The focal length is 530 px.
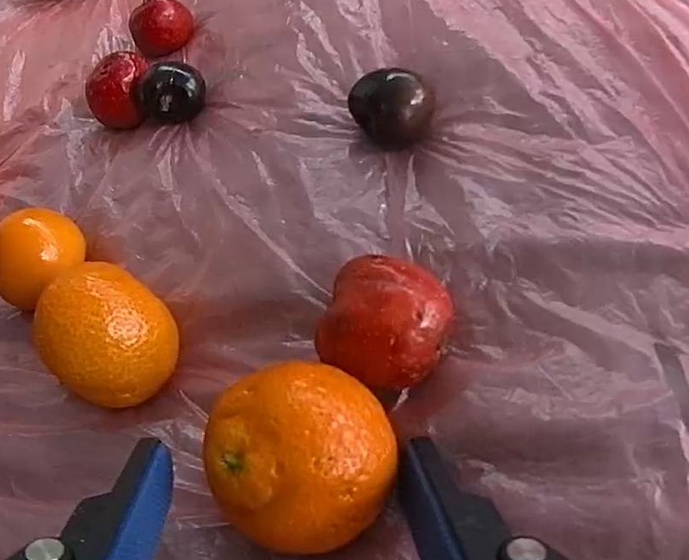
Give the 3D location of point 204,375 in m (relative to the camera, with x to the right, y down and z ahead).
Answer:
(-0.039, 0.026, 0.142)

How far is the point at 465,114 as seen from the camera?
164 mm

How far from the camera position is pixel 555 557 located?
7.2 cm

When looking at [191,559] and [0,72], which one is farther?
[0,72]

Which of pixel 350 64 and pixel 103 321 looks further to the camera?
pixel 350 64

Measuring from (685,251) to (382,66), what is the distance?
0.122 m

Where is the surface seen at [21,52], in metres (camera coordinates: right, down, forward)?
(-0.207, -0.155, 0.278)

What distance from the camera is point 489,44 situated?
0.576ft

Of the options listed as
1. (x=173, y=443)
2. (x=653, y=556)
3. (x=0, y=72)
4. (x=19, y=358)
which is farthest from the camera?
(x=0, y=72)

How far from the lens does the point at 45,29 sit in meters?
0.290

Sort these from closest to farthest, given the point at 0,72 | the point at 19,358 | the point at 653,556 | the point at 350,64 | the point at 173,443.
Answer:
the point at 653,556 → the point at 173,443 → the point at 19,358 → the point at 350,64 → the point at 0,72

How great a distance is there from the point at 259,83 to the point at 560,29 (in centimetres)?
12.0

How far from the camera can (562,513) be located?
9.7 cm

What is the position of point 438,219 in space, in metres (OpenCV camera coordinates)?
(0.026, -0.017, 0.145)

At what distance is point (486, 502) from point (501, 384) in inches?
1.35

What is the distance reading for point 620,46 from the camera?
16.1 centimetres

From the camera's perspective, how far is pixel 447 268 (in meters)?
0.136

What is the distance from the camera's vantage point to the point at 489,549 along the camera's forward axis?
0.076 m

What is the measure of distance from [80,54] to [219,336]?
21.6cm

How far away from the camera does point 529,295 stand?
12.6 centimetres

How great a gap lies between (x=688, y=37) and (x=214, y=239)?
0.194 metres

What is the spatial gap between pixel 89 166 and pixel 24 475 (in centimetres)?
13.2

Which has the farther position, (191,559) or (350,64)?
(350,64)
